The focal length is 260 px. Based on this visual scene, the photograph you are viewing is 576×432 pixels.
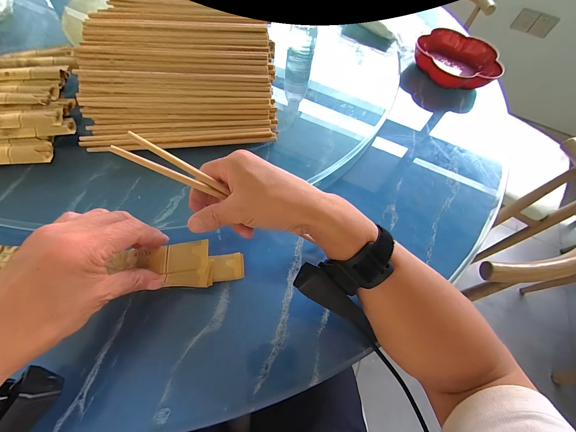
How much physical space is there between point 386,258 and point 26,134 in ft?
1.515

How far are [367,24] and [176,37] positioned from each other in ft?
1.383

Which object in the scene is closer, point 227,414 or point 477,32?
point 227,414

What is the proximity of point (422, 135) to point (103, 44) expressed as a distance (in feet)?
1.701

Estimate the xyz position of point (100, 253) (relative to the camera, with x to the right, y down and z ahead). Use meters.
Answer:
(-0.146, 0.029, 0.204)

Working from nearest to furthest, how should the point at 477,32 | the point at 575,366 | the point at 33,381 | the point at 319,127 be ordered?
1. the point at 33,381
2. the point at 319,127
3. the point at 575,366
4. the point at 477,32

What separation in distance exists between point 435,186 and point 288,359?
341mm

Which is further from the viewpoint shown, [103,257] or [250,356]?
[250,356]

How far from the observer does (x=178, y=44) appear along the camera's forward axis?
0.378 meters

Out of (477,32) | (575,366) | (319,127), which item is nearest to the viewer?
(319,127)

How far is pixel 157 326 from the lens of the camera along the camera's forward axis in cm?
28.7

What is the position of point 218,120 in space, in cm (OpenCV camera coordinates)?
(-10.3, -14.2, 38.8)

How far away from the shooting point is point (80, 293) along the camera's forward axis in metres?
0.197

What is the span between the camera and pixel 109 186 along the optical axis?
357 millimetres

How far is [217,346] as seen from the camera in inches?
11.21

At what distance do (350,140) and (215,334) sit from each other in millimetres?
343

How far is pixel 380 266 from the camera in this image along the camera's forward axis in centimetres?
23.8

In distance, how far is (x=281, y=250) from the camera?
13.48 inches

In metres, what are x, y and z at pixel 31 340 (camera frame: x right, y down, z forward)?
(-0.176, 0.086, 0.180)

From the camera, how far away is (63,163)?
36.1 centimetres

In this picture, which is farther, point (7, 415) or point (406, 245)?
point (406, 245)

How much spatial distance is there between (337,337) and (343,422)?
241 millimetres

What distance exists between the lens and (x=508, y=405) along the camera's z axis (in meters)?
0.220
